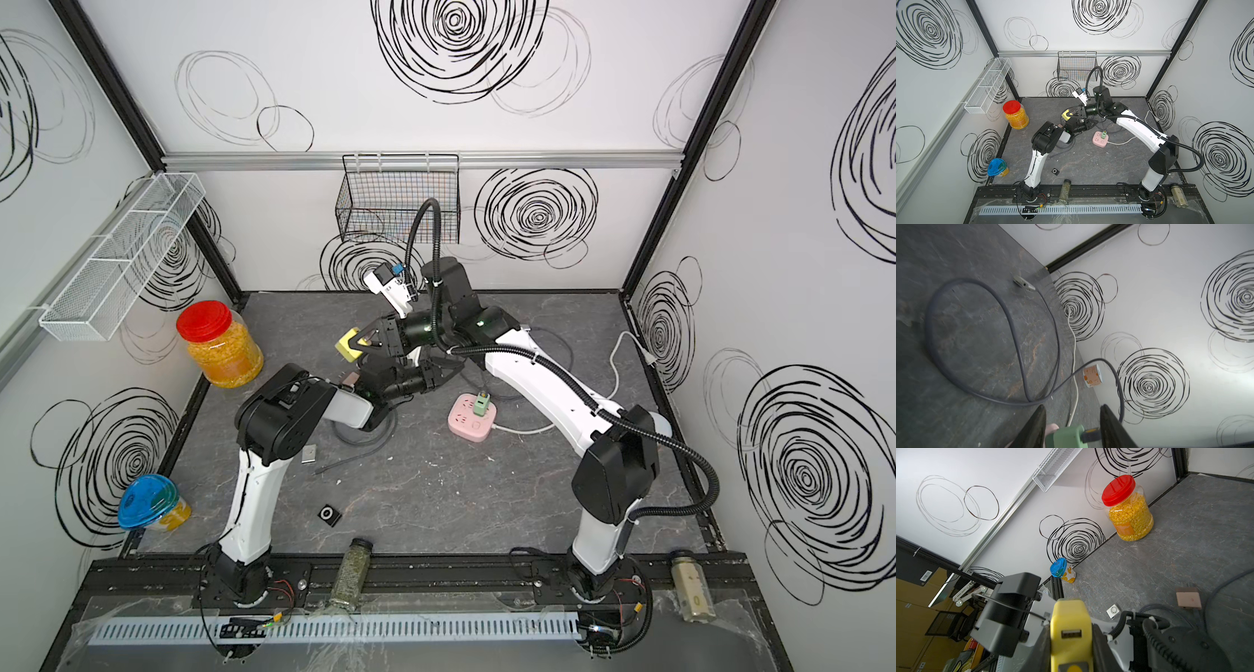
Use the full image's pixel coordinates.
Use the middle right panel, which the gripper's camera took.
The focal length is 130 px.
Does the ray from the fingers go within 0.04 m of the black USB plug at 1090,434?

No

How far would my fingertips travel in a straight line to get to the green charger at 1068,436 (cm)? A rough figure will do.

Roughly 8 cm

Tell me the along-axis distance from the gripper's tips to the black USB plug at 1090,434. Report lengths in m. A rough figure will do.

Roughly 0.02 m

